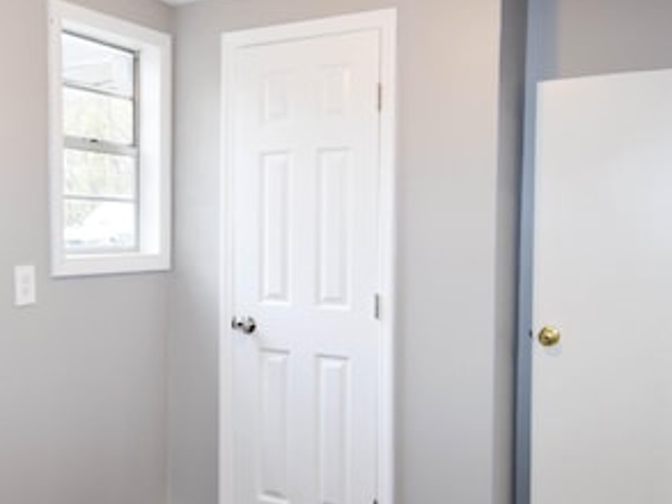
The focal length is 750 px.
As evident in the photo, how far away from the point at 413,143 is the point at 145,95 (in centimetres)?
119

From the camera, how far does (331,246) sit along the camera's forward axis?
3022mm

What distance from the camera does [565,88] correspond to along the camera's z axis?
3.02m

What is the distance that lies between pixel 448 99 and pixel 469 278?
2.14 ft

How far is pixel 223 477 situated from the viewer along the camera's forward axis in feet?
10.6

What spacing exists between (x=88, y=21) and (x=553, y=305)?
6.88 feet

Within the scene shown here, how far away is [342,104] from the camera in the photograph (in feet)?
9.78

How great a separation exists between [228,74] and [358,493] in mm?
1798

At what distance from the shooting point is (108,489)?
117 inches

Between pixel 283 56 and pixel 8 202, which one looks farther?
pixel 283 56

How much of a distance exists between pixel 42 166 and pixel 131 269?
0.65 metres

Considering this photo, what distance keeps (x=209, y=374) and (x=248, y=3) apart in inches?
63.0

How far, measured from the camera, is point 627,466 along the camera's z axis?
117 inches

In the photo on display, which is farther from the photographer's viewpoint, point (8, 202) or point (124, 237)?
point (124, 237)

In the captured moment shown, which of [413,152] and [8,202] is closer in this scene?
[8,202]

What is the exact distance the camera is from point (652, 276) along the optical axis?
116 inches

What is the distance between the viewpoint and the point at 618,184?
2972mm

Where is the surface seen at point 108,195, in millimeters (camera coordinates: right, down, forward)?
(-975, -242, 3084)

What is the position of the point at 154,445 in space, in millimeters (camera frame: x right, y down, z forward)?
(-818, 873, 3260)

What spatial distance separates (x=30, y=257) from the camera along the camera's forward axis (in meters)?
2.54

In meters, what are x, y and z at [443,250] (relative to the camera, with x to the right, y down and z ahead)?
(0.38, 0.00, 2.87)
